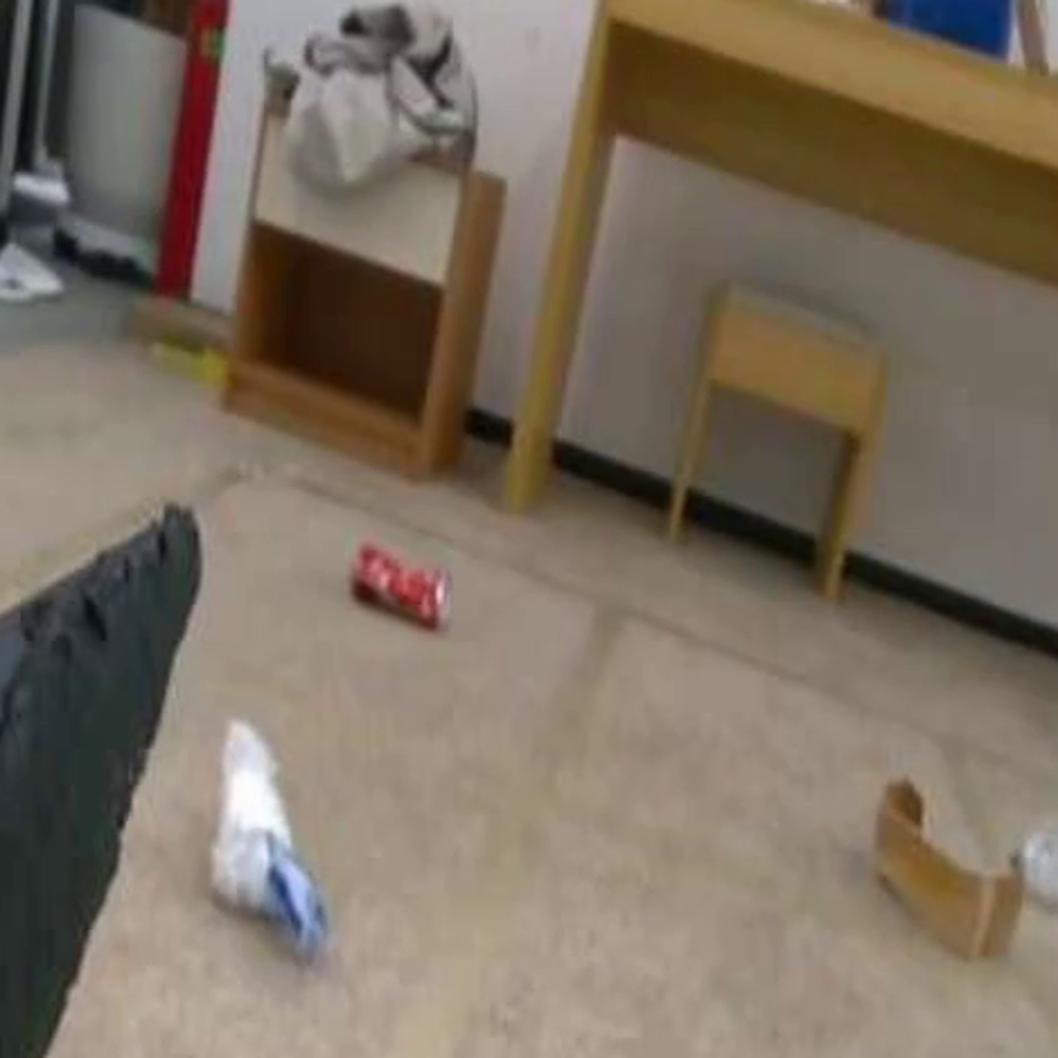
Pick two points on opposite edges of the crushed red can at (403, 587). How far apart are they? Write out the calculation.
Real span ≈ 12.8 cm
Edge pixels: (352, 568), (448, 604)
Span in pixels = √((448 - 352)² + (604 - 568)²) = 103 px
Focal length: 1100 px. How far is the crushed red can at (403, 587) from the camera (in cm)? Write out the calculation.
Distance from the camera = focal length × real span / span in pixels = 1100 × 12.8 / 103 = 136.7 cm
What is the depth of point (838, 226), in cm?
230.6
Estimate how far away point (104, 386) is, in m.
1.937
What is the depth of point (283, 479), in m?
1.778
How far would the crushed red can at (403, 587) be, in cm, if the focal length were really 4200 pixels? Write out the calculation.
Distance from the camera = focal length × real span / span in pixels = 4200 × 12.8 / 103 = 521.9 cm
